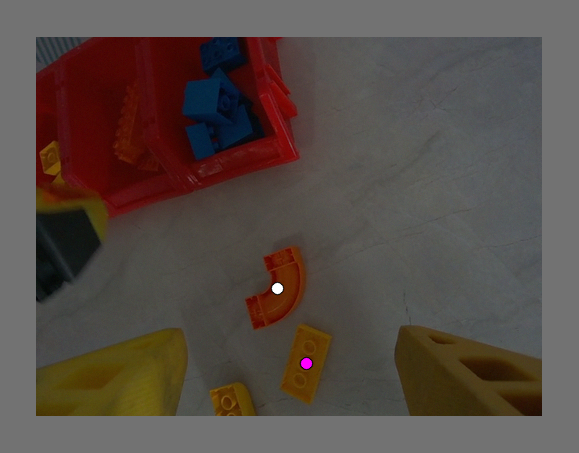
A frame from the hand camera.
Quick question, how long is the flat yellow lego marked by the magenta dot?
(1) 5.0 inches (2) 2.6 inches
2
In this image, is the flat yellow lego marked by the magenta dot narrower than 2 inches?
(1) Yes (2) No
1
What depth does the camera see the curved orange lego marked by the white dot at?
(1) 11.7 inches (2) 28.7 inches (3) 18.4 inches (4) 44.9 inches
1
